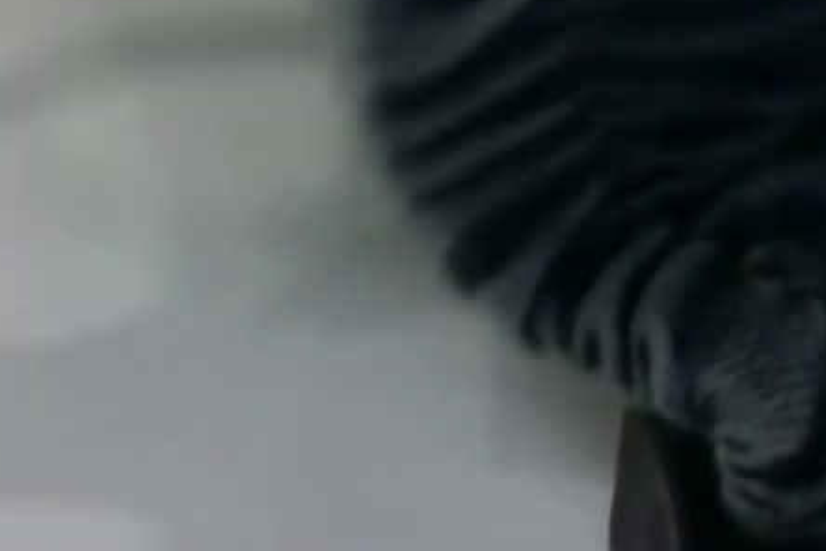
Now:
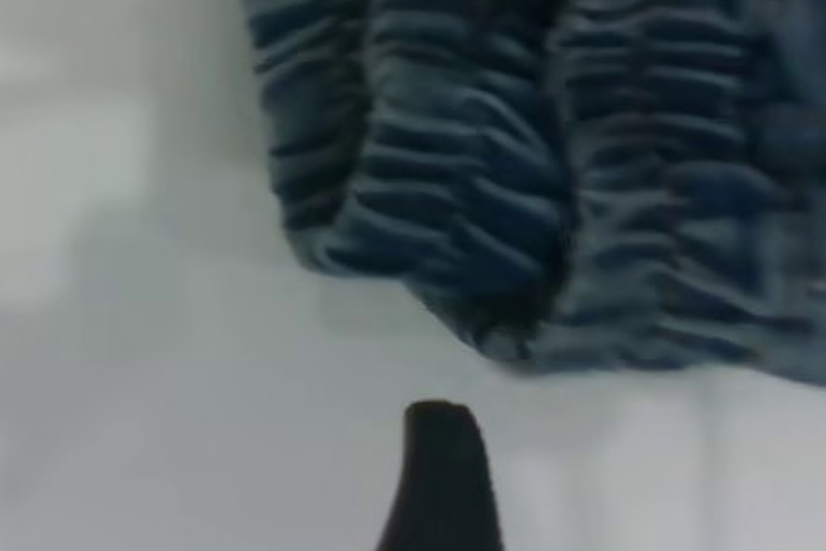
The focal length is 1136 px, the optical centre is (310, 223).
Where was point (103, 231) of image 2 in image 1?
out of view
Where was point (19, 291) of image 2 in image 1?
out of view
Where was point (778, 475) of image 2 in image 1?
out of view
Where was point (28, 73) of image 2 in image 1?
out of view
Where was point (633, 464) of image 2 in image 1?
out of view
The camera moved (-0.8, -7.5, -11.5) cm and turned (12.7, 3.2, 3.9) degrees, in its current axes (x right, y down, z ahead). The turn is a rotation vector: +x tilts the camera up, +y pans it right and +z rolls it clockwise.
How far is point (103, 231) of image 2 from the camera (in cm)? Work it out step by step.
Match in image 1: out of view, so can't triangulate
Depth by eye ≈ 23.4 cm
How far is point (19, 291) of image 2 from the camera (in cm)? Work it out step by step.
Match in image 1: out of view, so can't triangulate
Depth by eye ≈ 23.2 cm
